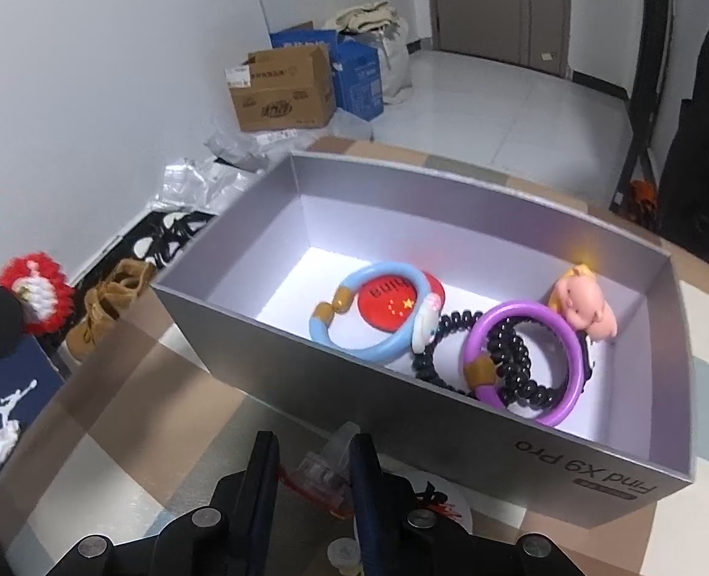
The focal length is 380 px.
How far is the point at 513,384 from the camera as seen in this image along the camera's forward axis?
0.445ft

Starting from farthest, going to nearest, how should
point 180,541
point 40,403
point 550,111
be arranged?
point 550,111
point 40,403
point 180,541

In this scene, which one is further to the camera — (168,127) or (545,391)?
(168,127)

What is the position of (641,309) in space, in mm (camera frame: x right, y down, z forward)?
(129, 3, 136)

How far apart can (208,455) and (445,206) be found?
0.479 ft

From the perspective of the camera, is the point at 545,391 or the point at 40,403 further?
the point at 40,403

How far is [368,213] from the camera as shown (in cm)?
18.4

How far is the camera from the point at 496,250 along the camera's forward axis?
165 mm

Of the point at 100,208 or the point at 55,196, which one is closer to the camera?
the point at 55,196

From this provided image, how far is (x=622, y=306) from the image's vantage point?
0.14 metres

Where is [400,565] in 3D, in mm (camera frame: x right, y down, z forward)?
(11, 53, 60)

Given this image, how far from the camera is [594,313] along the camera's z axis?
0.13 meters

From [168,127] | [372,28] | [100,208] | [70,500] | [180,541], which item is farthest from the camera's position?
[372,28]

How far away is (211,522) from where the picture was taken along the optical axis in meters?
0.06

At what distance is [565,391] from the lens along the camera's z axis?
13.0cm

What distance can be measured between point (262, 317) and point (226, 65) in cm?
109.9

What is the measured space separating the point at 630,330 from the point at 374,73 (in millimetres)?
1306

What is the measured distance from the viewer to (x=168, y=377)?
0.17 m

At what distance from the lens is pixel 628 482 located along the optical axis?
0.07m

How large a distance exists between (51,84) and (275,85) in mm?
577

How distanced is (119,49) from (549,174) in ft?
4.00

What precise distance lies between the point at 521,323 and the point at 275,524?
5.48 inches

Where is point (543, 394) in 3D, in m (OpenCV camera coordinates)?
(0.075, 0.038, 0.132)
